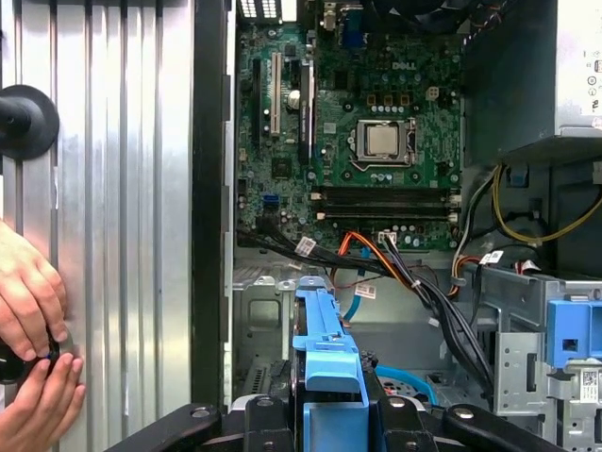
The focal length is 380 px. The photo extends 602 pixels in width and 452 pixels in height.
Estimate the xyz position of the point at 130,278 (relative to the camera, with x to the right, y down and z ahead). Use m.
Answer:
(-0.195, 0.061, 0.425)

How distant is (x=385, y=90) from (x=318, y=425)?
1.225ft

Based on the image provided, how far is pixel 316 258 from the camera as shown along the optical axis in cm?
34.6

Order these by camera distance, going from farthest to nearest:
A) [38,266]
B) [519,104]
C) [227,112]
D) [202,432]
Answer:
1. [38,266]
2. [519,104]
3. [227,112]
4. [202,432]

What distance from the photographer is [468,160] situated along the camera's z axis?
1.346 ft

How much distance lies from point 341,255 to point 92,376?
0.326 m

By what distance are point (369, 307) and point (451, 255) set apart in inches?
4.29

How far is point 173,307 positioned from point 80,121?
0.237 meters

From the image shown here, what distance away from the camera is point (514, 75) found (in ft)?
1.060

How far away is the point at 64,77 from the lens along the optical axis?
0.422m

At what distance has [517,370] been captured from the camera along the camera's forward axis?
0.266 m

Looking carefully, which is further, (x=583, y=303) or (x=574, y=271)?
(x=574, y=271)

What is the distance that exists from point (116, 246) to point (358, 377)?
388mm

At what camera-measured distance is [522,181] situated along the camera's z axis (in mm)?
421

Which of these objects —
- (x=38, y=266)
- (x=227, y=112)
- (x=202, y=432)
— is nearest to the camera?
(x=202, y=432)

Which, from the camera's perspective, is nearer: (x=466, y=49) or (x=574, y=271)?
(x=574, y=271)

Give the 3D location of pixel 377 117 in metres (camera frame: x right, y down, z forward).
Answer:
(0.084, -0.118, 0.408)

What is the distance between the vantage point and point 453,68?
0.411 metres

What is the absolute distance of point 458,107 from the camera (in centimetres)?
41.1

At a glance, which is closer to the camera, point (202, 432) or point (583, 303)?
point (202, 432)

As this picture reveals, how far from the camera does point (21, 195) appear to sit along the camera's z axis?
1.393 feet

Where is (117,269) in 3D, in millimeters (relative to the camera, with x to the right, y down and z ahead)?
(-210, 50, 425)

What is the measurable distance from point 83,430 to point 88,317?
0.433 ft
